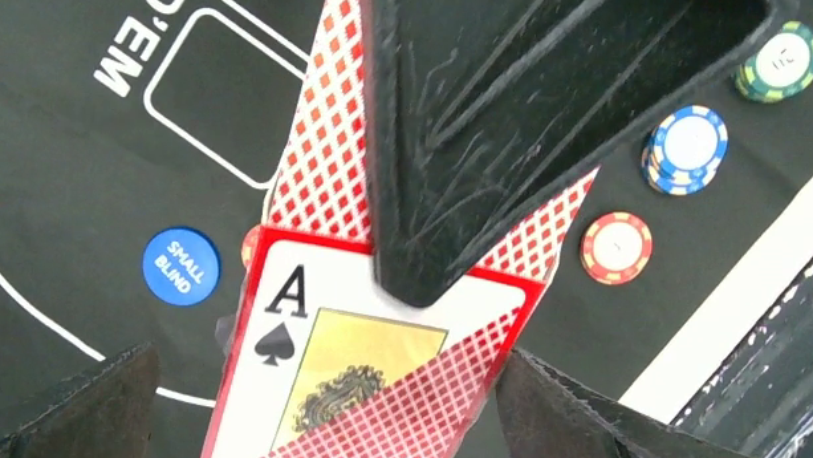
From the look of it, the blue small-blind disc near (181, 264) is 0.352 m from the camera.
The width across the blue small-blind disc near (181, 264) works out to 0.048 m.
